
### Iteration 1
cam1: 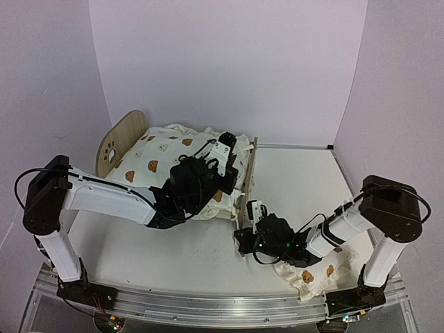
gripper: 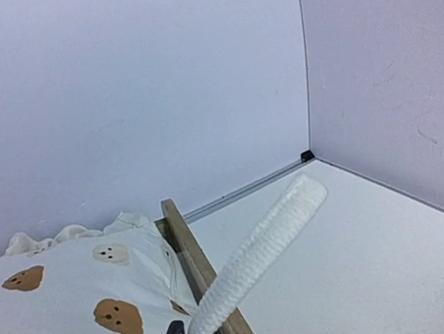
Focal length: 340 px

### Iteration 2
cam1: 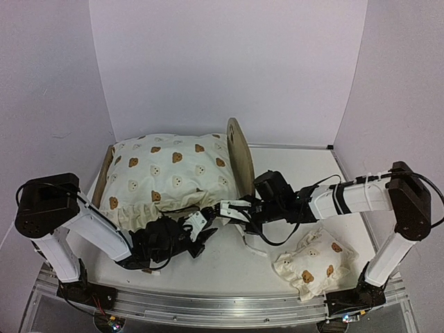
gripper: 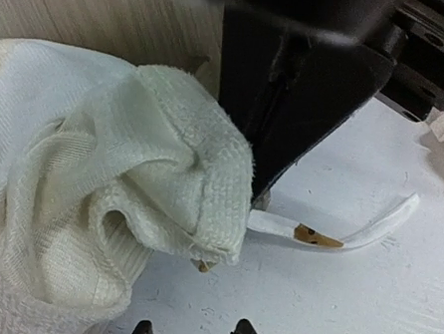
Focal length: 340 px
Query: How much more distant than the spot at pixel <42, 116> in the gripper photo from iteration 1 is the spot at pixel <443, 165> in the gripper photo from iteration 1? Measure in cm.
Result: 7.3
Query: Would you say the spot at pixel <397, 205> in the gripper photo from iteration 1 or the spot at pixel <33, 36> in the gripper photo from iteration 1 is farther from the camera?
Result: spot at pixel <397, 205> in the gripper photo from iteration 1
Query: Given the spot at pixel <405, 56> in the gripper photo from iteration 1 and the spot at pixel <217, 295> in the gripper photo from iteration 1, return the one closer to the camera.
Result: spot at pixel <217, 295> in the gripper photo from iteration 1
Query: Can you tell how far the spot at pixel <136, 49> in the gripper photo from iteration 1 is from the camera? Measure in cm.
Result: 51.8
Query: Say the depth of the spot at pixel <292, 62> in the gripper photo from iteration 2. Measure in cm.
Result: 9.4
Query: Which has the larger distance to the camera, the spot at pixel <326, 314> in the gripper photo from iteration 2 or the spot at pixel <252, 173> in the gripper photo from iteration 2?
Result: spot at pixel <326, 314> in the gripper photo from iteration 2
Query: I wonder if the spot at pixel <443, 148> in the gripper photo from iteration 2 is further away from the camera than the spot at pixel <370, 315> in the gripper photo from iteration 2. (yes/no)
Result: yes
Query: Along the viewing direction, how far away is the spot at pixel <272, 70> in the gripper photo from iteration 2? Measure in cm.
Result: 9.2
